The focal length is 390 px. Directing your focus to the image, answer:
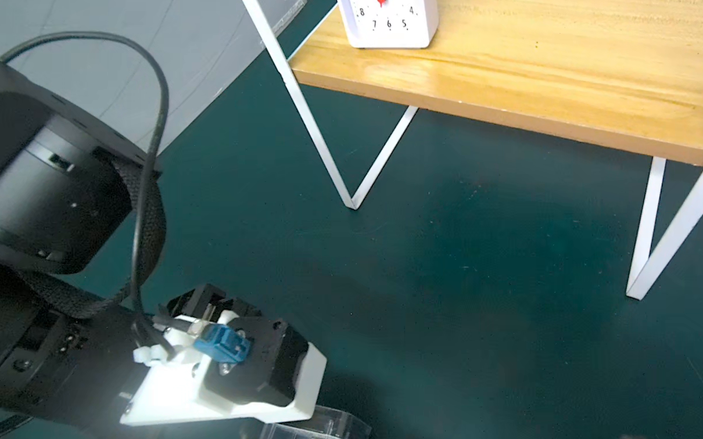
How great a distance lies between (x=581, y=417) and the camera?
258 mm

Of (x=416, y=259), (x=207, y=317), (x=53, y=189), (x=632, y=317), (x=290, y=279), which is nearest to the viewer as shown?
(x=53, y=189)

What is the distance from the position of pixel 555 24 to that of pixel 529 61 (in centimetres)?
3.9

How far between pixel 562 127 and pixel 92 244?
0.787 feet

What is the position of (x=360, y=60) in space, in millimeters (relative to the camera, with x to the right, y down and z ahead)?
(9, -104, 286)

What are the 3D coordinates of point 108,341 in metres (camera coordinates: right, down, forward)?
(-0.112, 0.055, 0.213)

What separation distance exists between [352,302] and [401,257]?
6.3 centimetres

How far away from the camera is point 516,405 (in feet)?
0.92

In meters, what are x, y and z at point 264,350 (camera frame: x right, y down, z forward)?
(-0.039, 0.059, 0.198)

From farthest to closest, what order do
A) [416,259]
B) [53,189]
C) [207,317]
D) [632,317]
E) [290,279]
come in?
[290,279] > [416,259] > [632,317] > [207,317] > [53,189]

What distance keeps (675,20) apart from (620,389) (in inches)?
9.67

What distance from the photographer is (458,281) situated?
35.4 cm

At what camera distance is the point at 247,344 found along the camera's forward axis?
0.20 metres

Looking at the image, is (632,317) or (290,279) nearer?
(632,317)

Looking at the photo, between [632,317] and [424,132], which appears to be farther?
[424,132]

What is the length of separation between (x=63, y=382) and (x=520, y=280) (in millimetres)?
310

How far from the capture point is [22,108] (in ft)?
0.58

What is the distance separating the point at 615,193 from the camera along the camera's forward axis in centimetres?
35.3

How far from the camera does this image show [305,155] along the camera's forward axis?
0.52 m

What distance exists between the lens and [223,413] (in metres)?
0.20

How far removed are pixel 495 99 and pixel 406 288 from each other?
0.19m

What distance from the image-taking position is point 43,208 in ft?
0.61

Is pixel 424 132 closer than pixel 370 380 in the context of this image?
No
